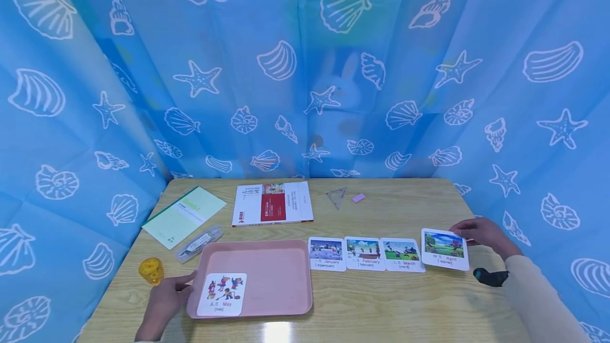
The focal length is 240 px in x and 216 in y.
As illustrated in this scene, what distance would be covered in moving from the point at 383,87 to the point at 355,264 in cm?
49.4

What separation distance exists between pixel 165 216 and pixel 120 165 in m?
0.203

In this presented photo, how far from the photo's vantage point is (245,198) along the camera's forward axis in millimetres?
756

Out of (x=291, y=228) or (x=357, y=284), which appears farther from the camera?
(x=291, y=228)

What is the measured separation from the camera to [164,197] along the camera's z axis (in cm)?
77.1

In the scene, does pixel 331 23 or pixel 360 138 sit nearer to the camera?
pixel 331 23

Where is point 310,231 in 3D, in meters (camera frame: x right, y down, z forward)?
(0.031, 0.189, 0.680)

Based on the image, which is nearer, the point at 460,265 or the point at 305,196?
the point at 460,265

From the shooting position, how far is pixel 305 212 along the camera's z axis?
0.722 meters

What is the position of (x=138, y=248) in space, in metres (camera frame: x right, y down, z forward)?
(-0.440, 0.228, 0.642)

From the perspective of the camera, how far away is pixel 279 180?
2.702 feet

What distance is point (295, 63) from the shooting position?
52.5 cm

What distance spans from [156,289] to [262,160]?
453 millimetres

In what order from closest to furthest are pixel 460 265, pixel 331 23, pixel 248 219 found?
pixel 331 23 → pixel 460 265 → pixel 248 219

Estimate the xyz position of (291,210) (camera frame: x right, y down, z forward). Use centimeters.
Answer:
(-2.5, 13.0, 72.5)

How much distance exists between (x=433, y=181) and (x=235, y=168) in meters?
0.703

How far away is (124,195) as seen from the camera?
2.120 ft

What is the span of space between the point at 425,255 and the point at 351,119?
0.435 meters

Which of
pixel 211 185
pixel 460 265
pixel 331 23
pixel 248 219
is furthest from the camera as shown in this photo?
pixel 211 185

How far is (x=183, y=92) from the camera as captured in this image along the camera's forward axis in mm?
559

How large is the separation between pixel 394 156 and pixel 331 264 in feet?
1.380

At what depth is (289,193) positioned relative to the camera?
0.775 meters

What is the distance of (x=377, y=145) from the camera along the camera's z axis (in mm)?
725
